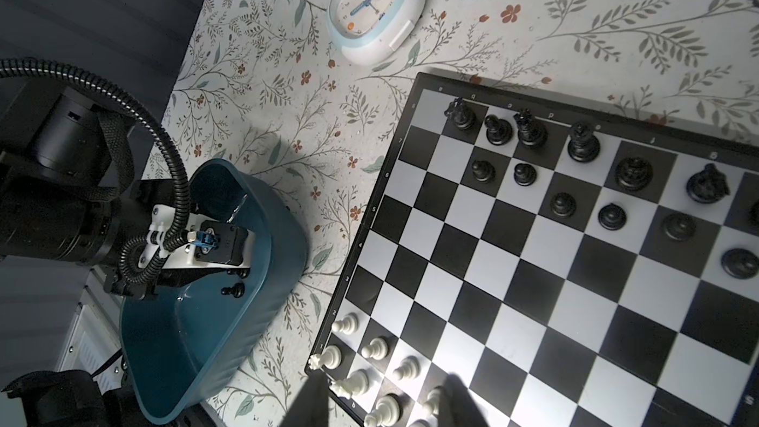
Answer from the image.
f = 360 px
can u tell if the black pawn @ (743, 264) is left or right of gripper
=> right
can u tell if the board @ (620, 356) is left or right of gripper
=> right
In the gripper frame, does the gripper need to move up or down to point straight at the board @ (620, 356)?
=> down
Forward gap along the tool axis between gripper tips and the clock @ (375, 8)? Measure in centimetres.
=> about 33.4 centimetres
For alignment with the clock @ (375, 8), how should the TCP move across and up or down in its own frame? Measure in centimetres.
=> left: 0.5 centimetres; up: 7.4 centimetres
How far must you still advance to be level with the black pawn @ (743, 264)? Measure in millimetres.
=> about 89 millimetres
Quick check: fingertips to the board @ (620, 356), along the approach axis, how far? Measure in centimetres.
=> about 9.2 centimetres
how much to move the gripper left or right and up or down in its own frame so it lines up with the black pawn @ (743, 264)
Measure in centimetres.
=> right: 18.9 centimetres; down: 3.2 centimetres
